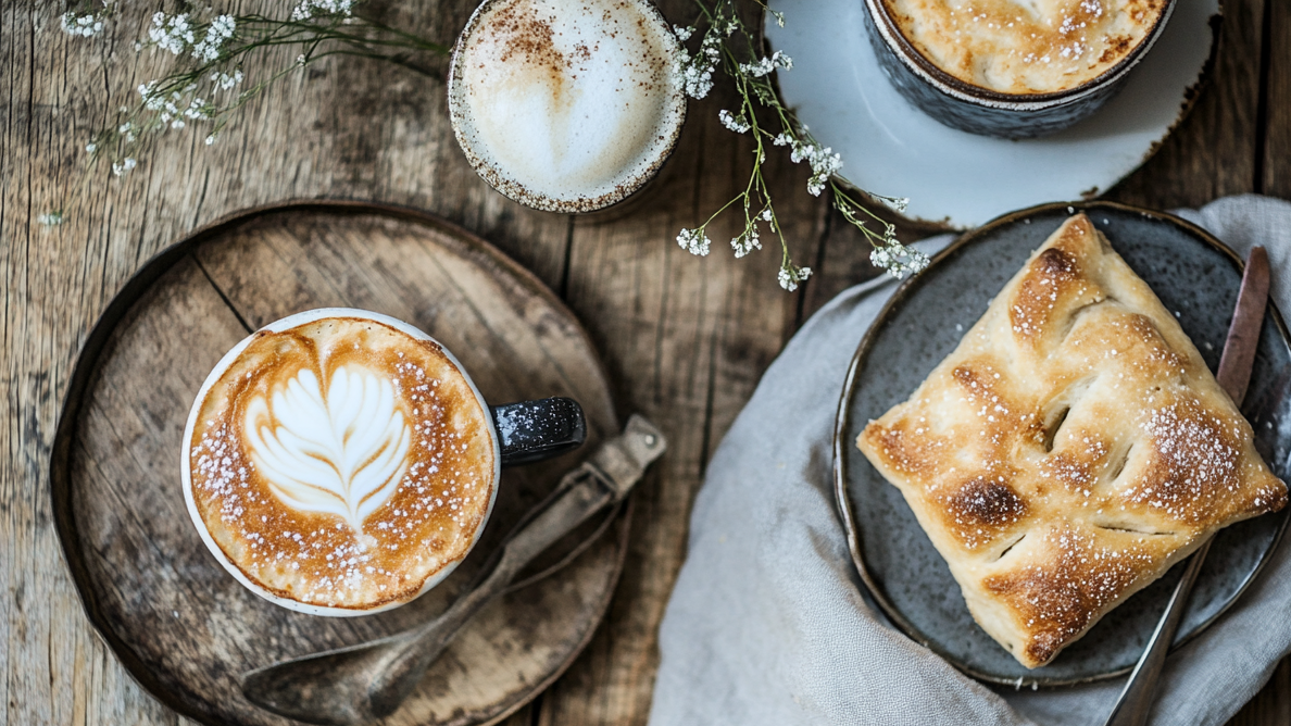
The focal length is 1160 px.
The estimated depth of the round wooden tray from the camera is 417 mm.
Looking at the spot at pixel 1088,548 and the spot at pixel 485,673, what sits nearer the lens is the spot at pixel 1088,548.
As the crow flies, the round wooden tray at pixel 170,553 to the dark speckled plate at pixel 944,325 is 288 mm.
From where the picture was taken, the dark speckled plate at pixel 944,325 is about 405 mm away.
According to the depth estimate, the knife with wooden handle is 388 mm from the camera.
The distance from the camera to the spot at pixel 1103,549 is 367 mm.
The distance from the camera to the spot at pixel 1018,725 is 393 mm.
